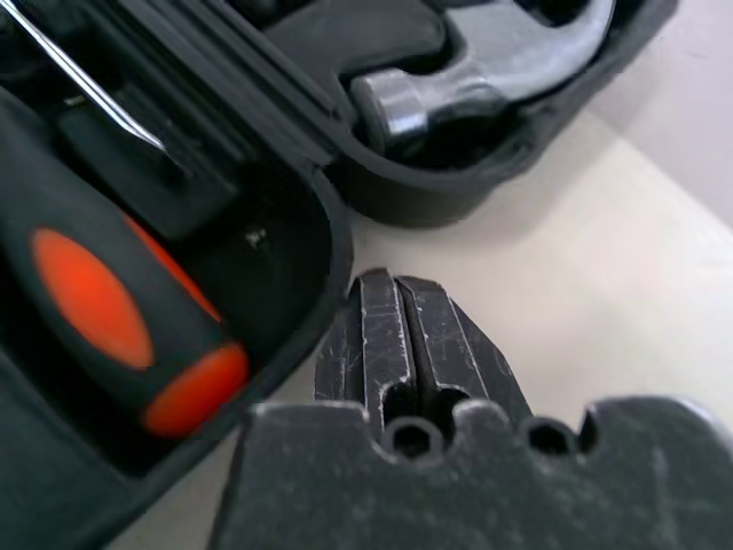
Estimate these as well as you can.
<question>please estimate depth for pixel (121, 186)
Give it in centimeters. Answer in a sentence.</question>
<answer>Pixel (121, 186) sits 10.5 cm from the camera.</answer>
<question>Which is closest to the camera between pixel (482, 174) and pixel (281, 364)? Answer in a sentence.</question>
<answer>Between pixel (281, 364) and pixel (482, 174), the nearer to the camera turns out to be pixel (281, 364).</answer>
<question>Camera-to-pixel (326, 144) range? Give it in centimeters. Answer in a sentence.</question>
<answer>Pixel (326, 144) appears at a camera distance of 10.3 cm.</answer>
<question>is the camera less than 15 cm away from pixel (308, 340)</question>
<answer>yes</answer>
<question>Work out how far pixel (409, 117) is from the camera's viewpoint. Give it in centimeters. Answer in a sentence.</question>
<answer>From where the picture was taken, pixel (409, 117) is about 11.6 cm away.</answer>
